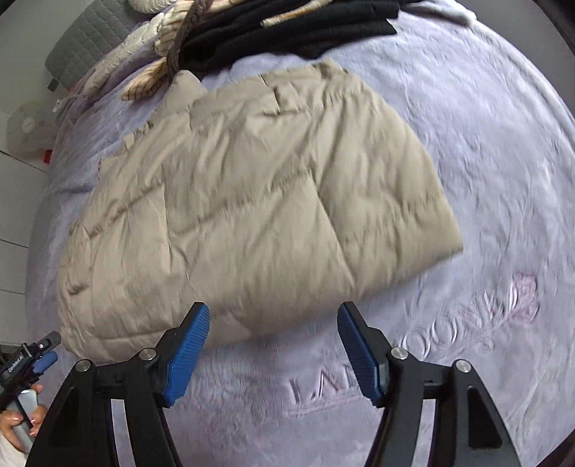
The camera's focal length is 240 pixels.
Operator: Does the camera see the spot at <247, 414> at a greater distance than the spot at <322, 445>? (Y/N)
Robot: Y
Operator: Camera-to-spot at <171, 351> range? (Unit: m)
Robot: The distance from the camera to the spot at <171, 351> comes out to 0.070 m.
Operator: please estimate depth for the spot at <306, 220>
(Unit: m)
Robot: By my estimate, the spot at <306, 220> is 0.152 m from the camera.
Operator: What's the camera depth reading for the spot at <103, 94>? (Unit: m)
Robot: The spot at <103, 94> appears at a camera distance of 0.686 m.
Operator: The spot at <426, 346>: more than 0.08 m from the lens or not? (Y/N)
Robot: Y
